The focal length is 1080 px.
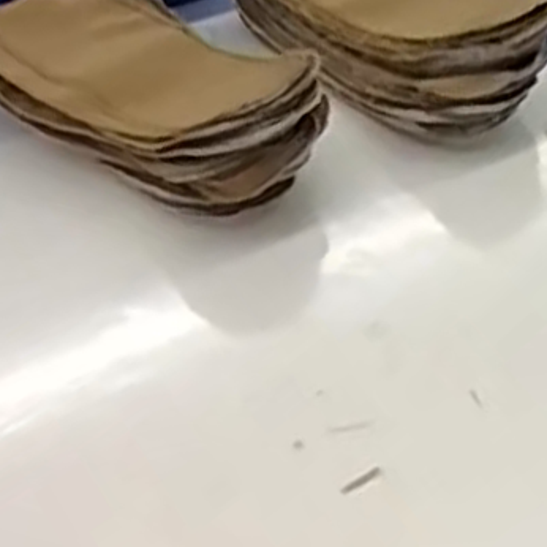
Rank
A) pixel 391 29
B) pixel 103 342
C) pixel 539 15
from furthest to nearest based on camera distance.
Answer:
1. pixel 391 29
2. pixel 539 15
3. pixel 103 342

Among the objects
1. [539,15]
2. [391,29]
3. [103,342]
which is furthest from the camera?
[391,29]

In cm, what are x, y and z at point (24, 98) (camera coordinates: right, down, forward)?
(-12.3, -8.6, 51.9)

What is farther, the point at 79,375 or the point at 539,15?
the point at 539,15

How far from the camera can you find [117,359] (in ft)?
1.513

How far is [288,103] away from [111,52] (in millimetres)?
113

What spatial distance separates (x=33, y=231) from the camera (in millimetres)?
477

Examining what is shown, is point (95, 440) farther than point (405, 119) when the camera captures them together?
No

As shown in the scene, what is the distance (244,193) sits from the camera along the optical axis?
0.466 metres

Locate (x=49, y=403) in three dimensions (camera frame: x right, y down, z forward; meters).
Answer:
(-0.095, 0.055, 0.457)

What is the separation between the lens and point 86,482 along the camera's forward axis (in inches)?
18.45

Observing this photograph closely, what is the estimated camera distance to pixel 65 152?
523 mm

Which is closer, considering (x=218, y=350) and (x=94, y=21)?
(x=218, y=350)

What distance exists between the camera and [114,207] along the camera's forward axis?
1.610 ft

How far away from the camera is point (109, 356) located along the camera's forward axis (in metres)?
0.460

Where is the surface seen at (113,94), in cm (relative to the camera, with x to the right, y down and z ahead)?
(-7.6, -8.5, 50.0)

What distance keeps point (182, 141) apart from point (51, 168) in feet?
0.298

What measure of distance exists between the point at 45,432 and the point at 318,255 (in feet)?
0.461

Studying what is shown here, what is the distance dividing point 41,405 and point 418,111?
221mm

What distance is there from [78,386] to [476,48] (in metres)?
0.237

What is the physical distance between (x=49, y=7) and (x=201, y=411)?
0.755ft

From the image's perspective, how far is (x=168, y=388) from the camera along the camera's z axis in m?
0.472

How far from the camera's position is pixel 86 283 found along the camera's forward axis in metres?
0.461
